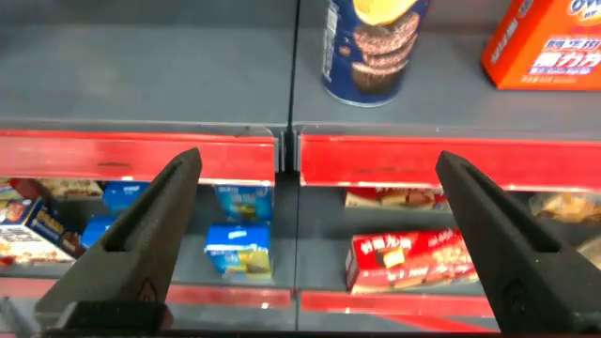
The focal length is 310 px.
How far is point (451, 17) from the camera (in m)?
0.322
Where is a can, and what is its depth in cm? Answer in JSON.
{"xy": [372, 26], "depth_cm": 19.1}
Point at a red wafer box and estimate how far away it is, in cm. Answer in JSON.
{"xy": [397, 261], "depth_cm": 46.7}
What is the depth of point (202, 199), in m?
0.632
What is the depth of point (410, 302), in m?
0.534
